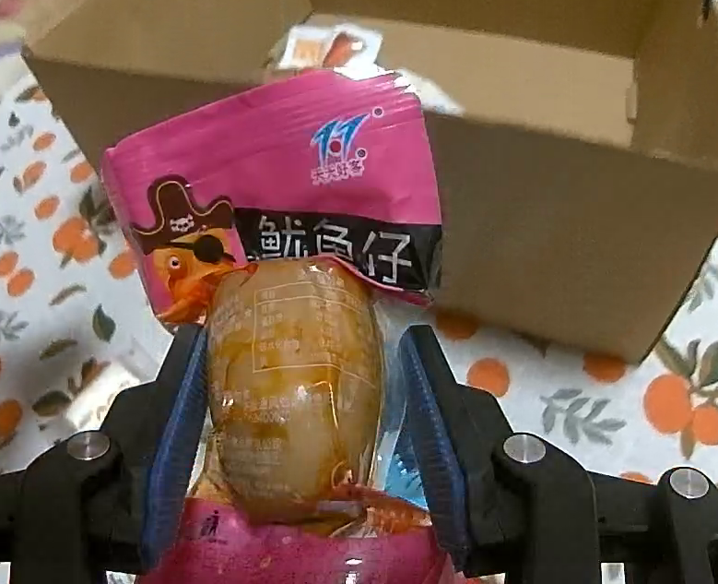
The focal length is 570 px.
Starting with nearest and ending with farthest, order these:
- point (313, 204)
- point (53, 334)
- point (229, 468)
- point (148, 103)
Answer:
1. point (229, 468)
2. point (313, 204)
3. point (148, 103)
4. point (53, 334)

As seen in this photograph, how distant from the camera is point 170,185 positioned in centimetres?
11.8

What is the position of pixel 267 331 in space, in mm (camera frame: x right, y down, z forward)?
(-16, 7, 102)

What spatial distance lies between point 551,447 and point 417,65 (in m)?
0.328

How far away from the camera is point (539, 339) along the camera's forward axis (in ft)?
0.808

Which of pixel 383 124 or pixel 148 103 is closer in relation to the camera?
pixel 383 124

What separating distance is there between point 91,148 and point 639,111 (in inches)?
12.40

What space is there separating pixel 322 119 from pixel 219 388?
56 millimetres

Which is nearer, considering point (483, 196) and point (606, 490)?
point (606, 490)

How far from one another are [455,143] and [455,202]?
28 mm

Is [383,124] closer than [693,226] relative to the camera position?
Yes

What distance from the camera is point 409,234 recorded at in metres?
0.113

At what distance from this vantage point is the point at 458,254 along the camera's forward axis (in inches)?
8.34

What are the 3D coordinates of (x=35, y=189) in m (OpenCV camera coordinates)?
(-0.227, -0.065, 0.347)

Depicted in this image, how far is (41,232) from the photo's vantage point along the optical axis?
324mm

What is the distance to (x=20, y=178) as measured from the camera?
1.171 feet

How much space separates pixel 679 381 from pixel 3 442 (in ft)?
1.063

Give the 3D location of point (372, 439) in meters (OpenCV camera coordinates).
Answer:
(0.003, 0.027, 0.102)

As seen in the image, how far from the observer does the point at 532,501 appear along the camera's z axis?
0.242ft

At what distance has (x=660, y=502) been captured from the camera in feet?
0.238

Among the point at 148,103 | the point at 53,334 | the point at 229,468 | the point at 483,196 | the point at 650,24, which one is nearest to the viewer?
the point at 229,468

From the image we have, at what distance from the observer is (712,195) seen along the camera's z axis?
0.137 m
